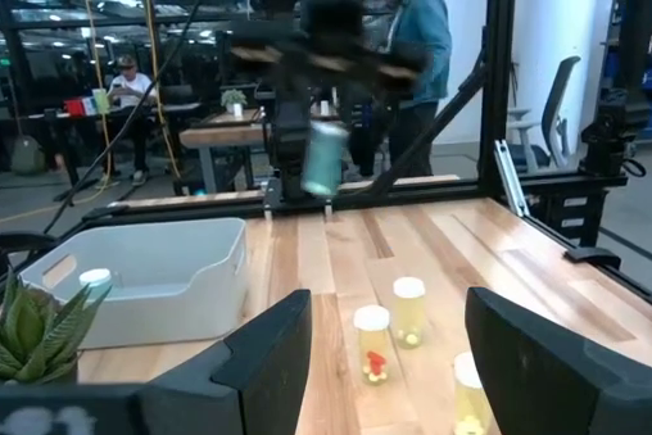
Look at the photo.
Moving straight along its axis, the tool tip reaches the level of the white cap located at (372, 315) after 0.198 metres.
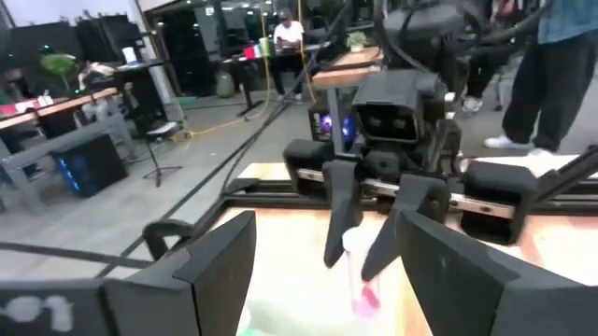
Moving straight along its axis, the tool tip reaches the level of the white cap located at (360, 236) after 0.071 metres.
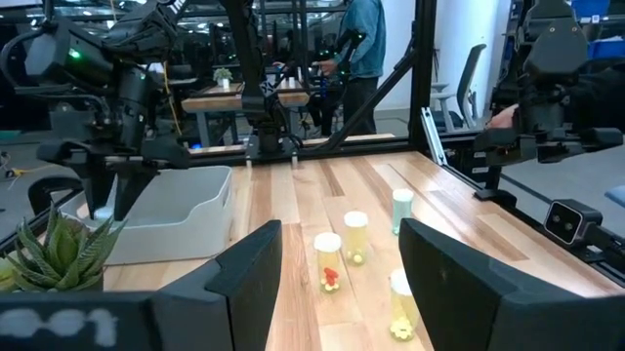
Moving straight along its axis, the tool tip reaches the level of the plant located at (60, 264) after 0.137 metres.
